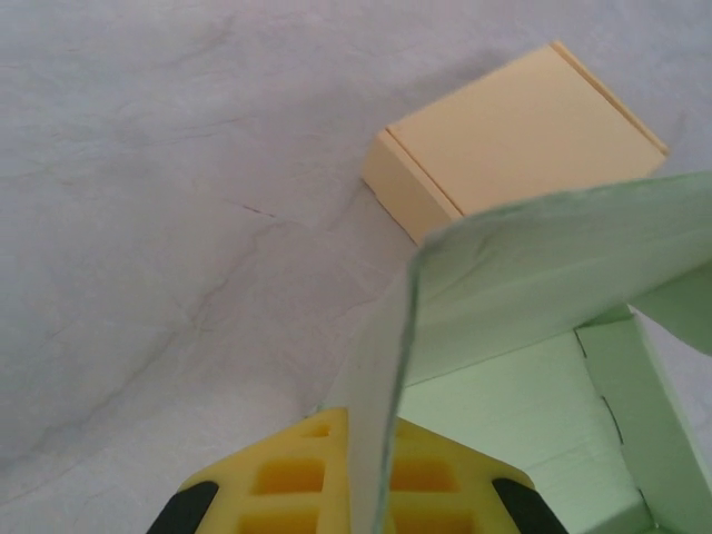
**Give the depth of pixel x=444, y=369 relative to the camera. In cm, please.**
20.6 centimeters

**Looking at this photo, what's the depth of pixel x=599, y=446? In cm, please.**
22.3 centimeters

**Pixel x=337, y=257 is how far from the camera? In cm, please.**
23.4 centimeters

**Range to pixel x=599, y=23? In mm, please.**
363 millimeters

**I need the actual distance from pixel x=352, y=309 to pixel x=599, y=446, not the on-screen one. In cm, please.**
14.5 centimeters

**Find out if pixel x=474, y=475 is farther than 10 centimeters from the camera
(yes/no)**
No

